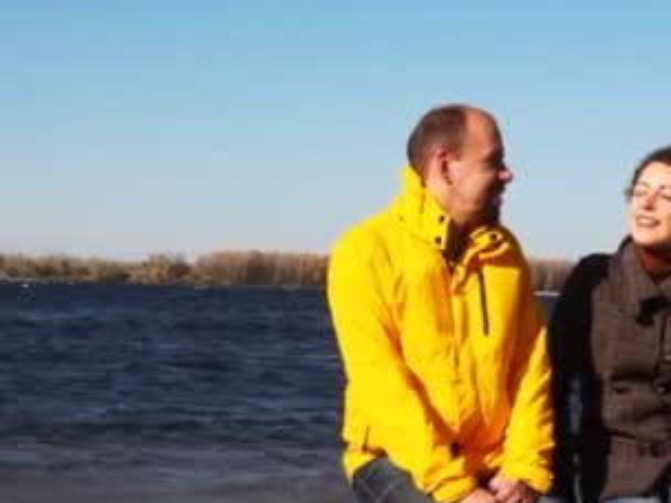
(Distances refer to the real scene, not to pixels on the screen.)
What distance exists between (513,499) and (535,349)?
54 centimetres

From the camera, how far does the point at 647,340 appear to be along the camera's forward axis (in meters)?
4.81

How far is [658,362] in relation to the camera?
481cm

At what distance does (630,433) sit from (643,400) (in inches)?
5.5

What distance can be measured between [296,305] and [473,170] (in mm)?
48165

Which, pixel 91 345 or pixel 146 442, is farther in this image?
pixel 91 345

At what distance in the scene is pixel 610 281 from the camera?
16.2 feet

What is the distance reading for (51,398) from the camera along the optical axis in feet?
47.7

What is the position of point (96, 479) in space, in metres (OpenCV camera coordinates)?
(-1.61, 1.54, 9.08)

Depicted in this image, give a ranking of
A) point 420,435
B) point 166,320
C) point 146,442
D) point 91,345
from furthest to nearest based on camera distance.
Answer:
1. point 166,320
2. point 91,345
3. point 146,442
4. point 420,435

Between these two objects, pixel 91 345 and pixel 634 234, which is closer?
pixel 634 234

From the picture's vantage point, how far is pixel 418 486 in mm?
4582

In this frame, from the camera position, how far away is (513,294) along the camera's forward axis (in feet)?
15.2

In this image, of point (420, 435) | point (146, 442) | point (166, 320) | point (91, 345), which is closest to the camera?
point (420, 435)

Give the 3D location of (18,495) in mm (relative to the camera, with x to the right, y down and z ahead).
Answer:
(-1957, 1511, 8401)

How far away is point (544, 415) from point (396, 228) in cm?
84

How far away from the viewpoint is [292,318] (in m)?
40.0

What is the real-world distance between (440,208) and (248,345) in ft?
70.6

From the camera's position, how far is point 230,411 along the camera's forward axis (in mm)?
13752

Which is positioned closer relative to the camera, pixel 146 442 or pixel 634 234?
pixel 634 234

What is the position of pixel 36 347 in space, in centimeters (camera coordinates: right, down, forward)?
(-500, 161, 2274)

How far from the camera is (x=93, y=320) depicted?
33590 mm

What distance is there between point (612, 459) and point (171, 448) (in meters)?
6.42
